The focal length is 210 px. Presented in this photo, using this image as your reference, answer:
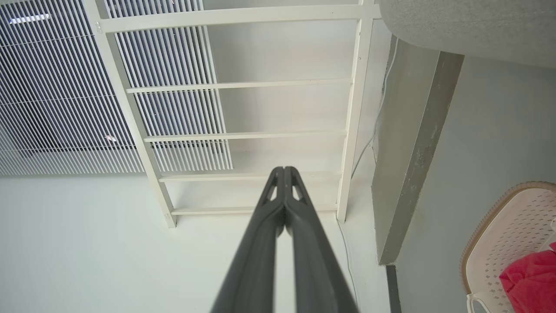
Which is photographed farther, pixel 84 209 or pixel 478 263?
pixel 84 209

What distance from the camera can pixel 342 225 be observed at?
1.024m

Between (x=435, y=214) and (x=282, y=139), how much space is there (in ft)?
2.271

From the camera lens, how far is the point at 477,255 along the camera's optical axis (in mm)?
393

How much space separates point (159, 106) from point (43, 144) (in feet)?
2.762

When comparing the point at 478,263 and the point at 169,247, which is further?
the point at 169,247

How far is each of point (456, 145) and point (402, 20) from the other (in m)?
0.477

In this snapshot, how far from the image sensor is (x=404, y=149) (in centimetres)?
74.3

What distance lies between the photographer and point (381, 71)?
89.3 cm

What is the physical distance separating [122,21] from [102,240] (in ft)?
3.384

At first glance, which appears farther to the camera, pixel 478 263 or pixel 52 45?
pixel 52 45

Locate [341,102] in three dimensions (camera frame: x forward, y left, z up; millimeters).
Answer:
(1002, -297, 250)

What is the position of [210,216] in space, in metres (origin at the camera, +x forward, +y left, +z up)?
(1.067, 0.343, -0.309)

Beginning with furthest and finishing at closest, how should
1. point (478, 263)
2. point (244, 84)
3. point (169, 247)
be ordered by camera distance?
point (169, 247) > point (244, 84) > point (478, 263)

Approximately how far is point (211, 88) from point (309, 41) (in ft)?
1.461

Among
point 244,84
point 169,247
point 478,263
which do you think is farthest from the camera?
point 169,247

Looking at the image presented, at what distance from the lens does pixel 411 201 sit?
2.588 ft

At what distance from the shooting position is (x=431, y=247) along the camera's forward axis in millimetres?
719

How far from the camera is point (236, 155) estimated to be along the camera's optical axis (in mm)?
1131

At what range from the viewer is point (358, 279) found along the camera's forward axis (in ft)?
3.155

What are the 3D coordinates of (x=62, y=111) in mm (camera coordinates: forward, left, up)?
(959, 1026, 206)

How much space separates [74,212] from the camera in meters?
1.094

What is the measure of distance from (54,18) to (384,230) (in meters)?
1.567
